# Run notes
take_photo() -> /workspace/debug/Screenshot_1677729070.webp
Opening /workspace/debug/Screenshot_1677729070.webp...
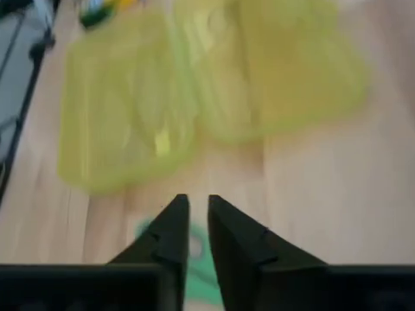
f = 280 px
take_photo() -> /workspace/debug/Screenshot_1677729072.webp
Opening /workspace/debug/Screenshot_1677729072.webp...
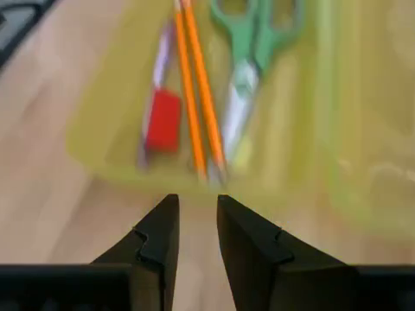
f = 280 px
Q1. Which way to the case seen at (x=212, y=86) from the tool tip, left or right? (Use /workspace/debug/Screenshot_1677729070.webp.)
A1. Relative to the end effector, the case seen at (x=212, y=86) falls on the right.

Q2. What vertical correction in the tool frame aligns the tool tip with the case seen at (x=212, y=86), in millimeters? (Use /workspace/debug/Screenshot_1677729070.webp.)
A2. In the eye-in-hand camera, the up/down gap between the gripper's aim and the case seen at (x=212, y=86) is 21 mm up.

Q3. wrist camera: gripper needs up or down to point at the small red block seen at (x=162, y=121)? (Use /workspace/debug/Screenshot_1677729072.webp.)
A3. To face the small red block seen at (x=162, y=121) head-on, the arm should shift in its camera frame up.

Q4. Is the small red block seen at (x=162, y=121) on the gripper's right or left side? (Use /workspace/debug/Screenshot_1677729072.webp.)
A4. Measured against the claw, the small red block seen at (x=162, y=121) lies left.

